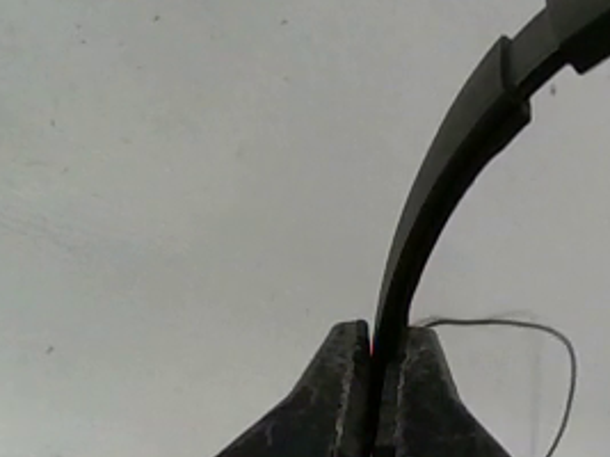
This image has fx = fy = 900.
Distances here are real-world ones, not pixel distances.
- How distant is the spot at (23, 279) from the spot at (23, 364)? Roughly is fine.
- Straight line: 33 millimeters.
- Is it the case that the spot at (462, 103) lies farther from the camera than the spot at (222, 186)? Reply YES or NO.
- NO.
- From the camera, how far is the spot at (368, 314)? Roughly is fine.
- 482 millimeters from the camera.
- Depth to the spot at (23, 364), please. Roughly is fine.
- That's 357 millimeters.
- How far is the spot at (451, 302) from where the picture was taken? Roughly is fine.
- It's 529 millimeters away.
